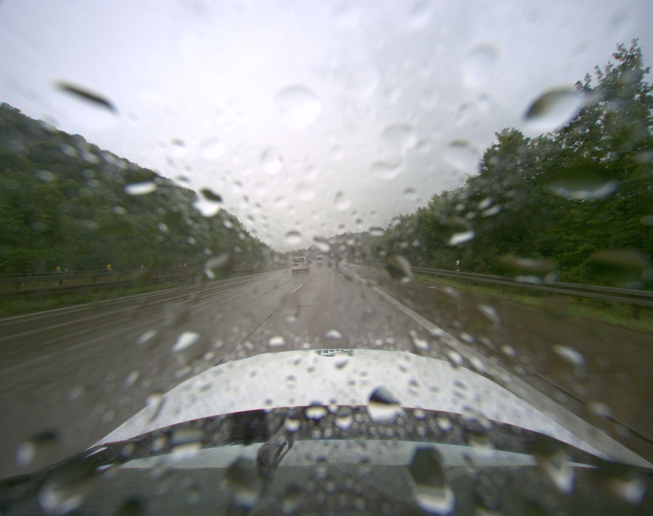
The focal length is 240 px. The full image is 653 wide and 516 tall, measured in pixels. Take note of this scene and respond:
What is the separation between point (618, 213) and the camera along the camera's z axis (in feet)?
36.8

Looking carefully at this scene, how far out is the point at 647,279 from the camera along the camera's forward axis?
8479 millimetres

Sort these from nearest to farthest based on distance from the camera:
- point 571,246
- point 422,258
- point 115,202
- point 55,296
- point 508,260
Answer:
point 55,296 < point 571,246 < point 508,260 < point 422,258 < point 115,202

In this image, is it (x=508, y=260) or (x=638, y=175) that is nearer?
(x=638, y=175)

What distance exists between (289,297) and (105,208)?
162ft

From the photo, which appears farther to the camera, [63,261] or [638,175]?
[63,261]

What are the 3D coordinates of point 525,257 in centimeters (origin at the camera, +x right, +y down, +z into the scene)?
(1153, 6, 1451)

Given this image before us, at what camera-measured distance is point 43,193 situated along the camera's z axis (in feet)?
107

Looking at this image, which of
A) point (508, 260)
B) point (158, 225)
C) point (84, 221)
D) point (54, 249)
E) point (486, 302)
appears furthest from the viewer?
point (158, 225)

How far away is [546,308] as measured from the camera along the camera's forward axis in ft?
22.1

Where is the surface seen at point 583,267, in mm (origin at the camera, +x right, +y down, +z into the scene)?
(10224, 429, 9903)

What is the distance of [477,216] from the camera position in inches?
691

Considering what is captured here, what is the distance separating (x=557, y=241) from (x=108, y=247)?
57044 mm

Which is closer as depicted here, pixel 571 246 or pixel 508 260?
pixel 571 246

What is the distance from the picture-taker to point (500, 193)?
15.7 metres

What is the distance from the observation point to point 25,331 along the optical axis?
8311 mm

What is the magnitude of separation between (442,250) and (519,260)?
9.64 metres

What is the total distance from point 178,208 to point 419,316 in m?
68.8

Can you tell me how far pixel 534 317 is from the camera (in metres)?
6.07

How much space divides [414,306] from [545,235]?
9.24m

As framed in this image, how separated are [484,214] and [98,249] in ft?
160

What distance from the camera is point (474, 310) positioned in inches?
274

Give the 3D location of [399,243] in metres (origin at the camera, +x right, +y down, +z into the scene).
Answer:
(11.37, -2.23, 40.45)
